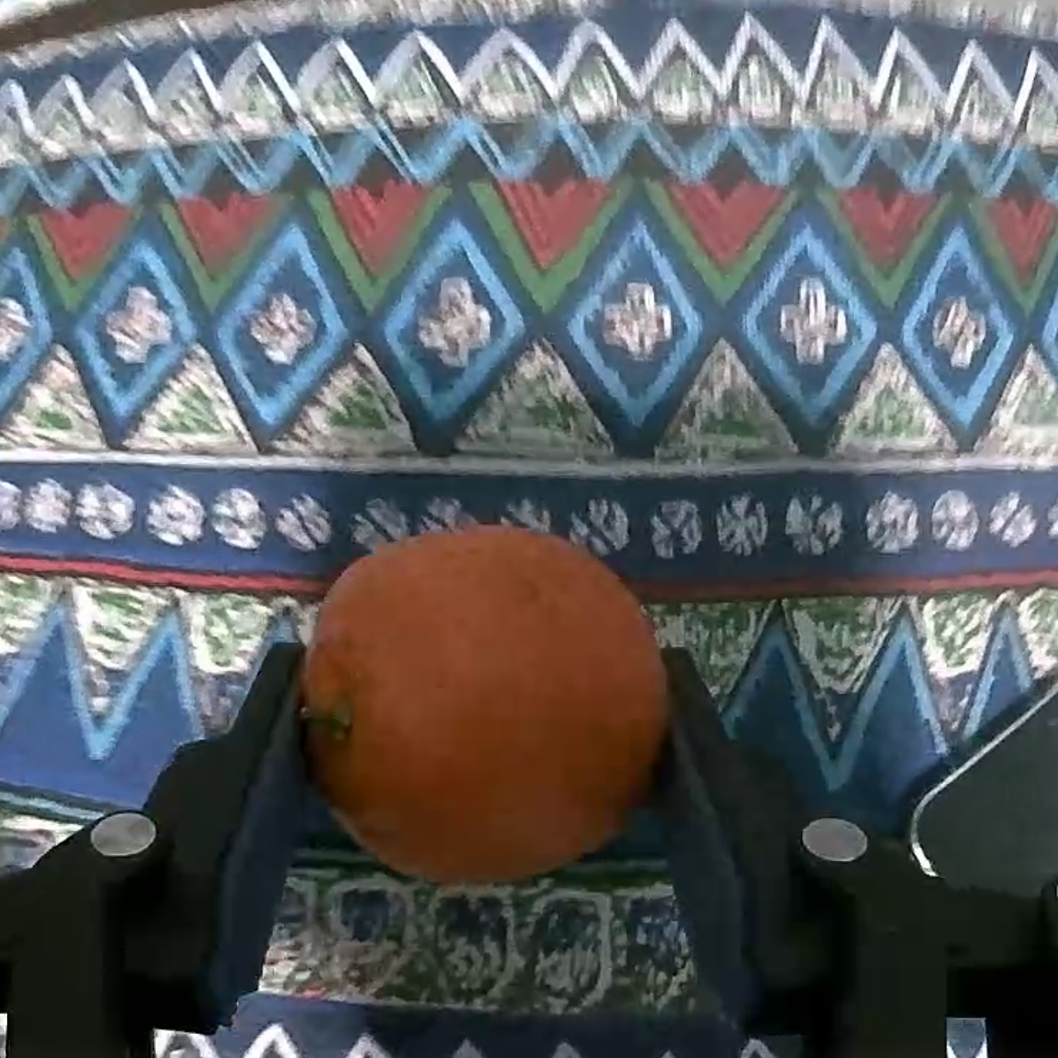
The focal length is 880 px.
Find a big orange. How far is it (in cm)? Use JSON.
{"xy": [484, 686], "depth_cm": 9.2}
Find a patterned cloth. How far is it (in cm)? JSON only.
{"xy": [921, 350], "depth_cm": 16.8}
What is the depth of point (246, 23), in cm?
18.8
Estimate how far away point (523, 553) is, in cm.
10.4
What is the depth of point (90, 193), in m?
0.187
